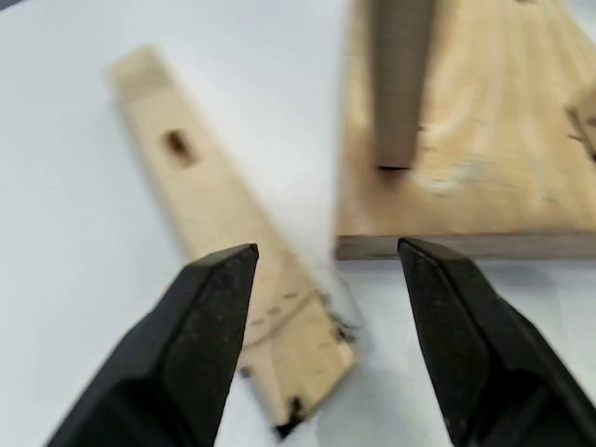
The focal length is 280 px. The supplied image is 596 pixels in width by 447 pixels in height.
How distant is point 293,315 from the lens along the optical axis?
123 mm

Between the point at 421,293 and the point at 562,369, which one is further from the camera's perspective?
the point at 421,293

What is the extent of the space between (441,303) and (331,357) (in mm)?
62

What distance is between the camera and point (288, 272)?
0.13m

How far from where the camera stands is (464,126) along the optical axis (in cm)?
14.0

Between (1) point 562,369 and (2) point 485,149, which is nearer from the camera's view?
(1) point 562,369

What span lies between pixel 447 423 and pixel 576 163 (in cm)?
13.3

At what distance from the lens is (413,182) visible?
12.8 cm

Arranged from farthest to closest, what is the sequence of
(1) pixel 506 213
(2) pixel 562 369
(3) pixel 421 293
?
(1) pixel 506 213, (3) pixel 421 293, (2) pixel 562 369

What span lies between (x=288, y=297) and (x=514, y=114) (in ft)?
0.47

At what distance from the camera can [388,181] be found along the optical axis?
13.2 cm

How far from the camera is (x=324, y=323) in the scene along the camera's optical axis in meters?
0.12

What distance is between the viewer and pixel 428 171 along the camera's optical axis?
0.13m

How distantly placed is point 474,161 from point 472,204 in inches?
0.94

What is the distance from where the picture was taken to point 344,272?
5.79 inches

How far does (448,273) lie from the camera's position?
0.07 meters

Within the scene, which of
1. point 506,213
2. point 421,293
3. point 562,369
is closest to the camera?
point 562,369

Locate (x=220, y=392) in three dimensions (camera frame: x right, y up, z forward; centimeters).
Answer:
(-2.2, -3.9, 7.1)

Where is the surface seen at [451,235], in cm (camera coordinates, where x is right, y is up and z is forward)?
(5.8, 0.1, 11.6)

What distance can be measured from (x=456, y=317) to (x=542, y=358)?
0.64 inches

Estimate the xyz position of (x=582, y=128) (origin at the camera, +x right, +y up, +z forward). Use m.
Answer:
(0.135, 0.054, 0.137)

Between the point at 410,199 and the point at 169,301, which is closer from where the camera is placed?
the point at 169,301

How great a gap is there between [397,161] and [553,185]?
0.07 meters
